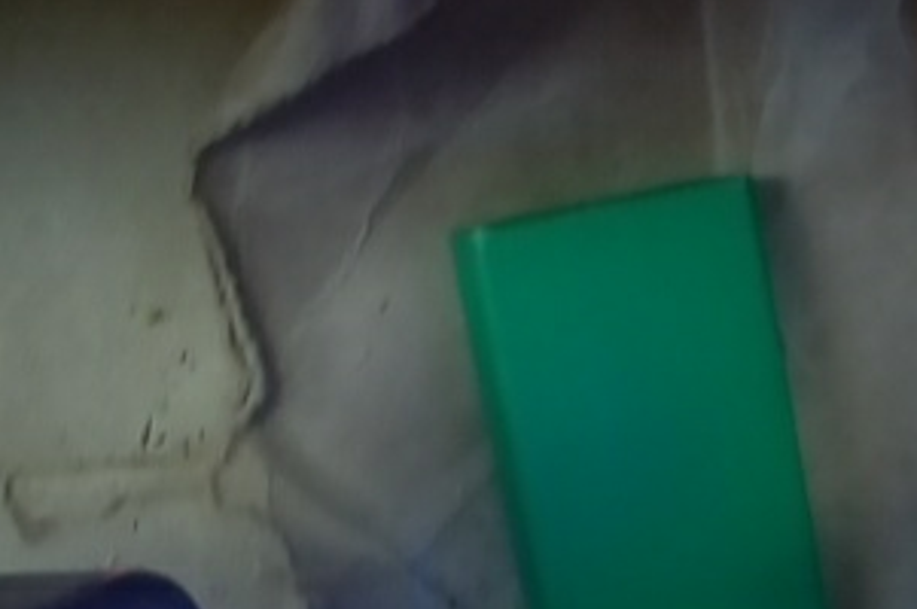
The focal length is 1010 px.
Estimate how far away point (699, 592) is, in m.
0.100
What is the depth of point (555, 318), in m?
0.096
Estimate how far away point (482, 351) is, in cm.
9.8
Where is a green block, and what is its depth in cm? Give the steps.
Location: (623, 312)
Endpoints: (513, 533), (802, 475)
Size in the image = sqrt((802 - 513)**2 + (533 - 475)**2) = 295 px
Physical size ~ 3.0 cm
Depth = focal length * physical size / size in the image = 1010 * 3.0 / 295 = 10.3 cm
